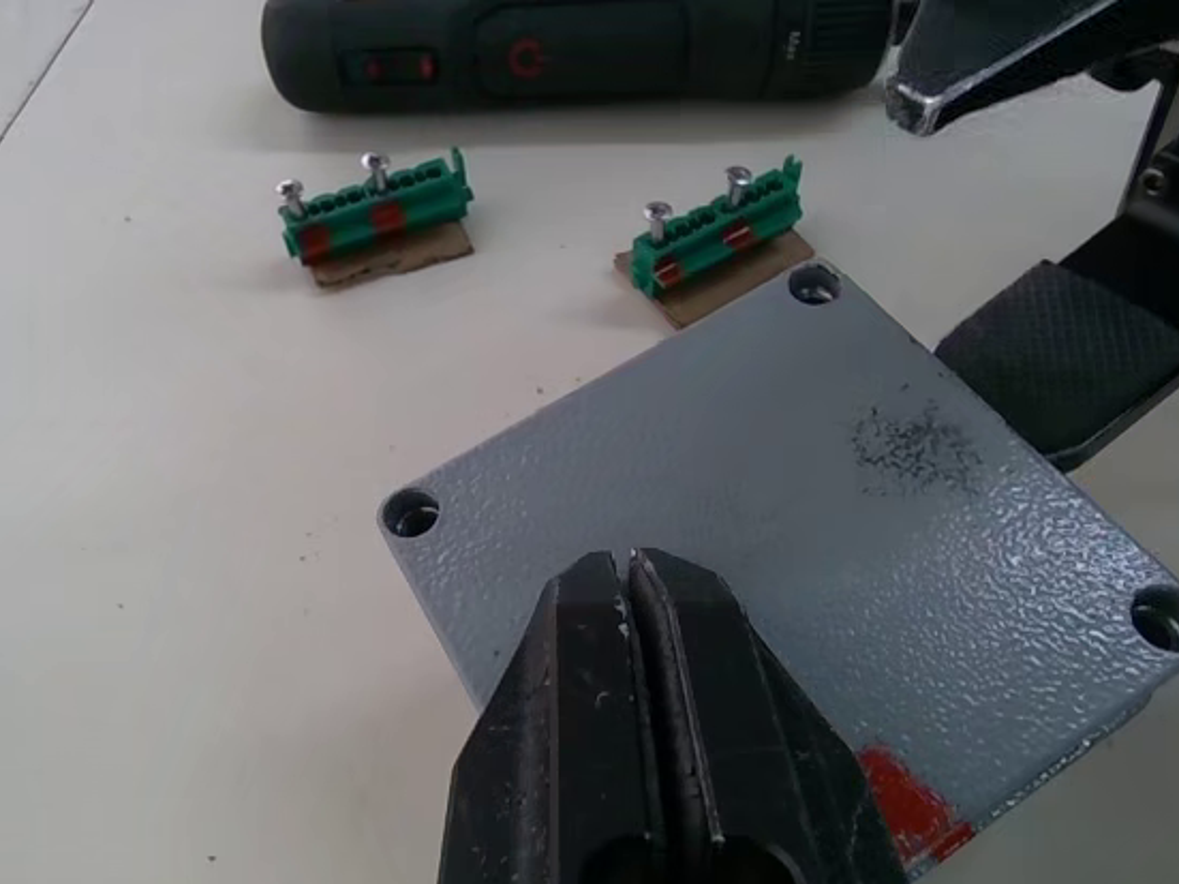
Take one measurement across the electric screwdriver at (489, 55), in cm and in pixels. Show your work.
Actual span: about 16.6 cm
Endpoints: (266, 55), (880, 55)
Span in pixels = 880 - 266 = 614 px
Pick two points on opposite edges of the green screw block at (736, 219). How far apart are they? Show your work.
Actual span: about 4.6 cm
Endpoints: (632, 275), (797, 188)
Span in pixels = sqrt((797 - 632)^2 + (275 - 188)^2) = 187 px
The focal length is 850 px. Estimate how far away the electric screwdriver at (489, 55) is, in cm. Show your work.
Distance from the camera = focal length * actual span / span in pixels = 850 * 16.6 / 614 = 23.0 cm
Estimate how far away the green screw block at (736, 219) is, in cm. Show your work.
Distance from the camera = focal length * actual span / span in pixels = 850 * 4.6 / 187 = 20.9 cm
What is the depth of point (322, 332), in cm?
20.4
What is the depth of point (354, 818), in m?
0.145
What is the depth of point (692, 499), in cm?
11.0
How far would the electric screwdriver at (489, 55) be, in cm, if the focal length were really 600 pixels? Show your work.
Distance from the camera = focal length * actual span / span in pixels = 600 * 16.6 / 614 = 16.2 cm
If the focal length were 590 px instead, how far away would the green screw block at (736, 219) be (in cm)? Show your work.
Distance from the camera = focal length * actual span / span in pixels = 590 * 4.6 / 187 = 14.5 cm
